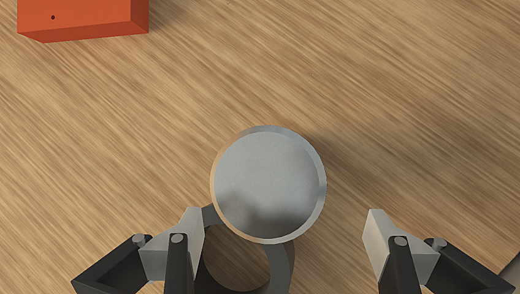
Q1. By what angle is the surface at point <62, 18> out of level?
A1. 0 degrees

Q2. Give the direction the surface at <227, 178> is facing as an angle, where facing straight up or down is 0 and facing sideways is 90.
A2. 0 degrees

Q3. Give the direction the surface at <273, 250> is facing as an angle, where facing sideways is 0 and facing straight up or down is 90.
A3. 90 degrees

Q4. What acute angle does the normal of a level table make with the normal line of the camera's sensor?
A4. 11 degrees

